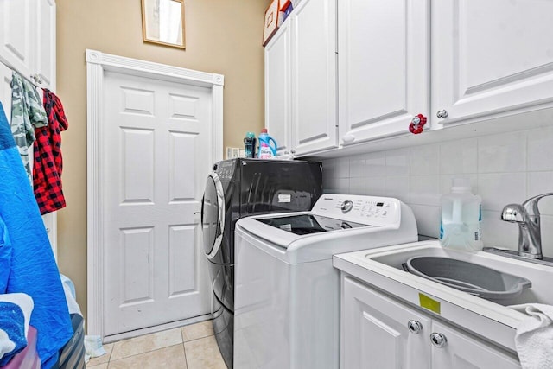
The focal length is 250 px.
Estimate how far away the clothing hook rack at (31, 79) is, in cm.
138.6
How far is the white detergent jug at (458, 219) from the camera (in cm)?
98.4
